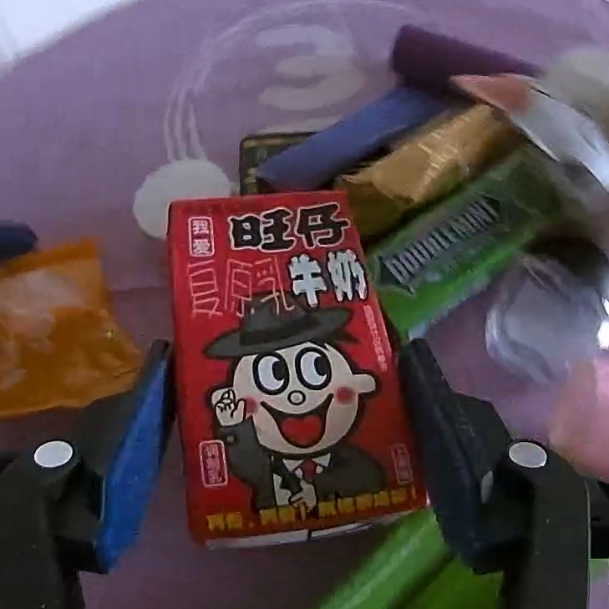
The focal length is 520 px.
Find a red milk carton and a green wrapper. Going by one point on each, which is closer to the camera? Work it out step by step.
Red milk carton: pixel (291, 414), depth: about 9.9 cm
Green wrapper: pixel (449, 252), depth: about 15.8 cm
Compare the depths: 9.9 < 15.8
Closer to the camera: red milk carton
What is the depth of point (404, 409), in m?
0.101
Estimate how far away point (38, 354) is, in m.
0.150
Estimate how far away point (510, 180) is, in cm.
16.9
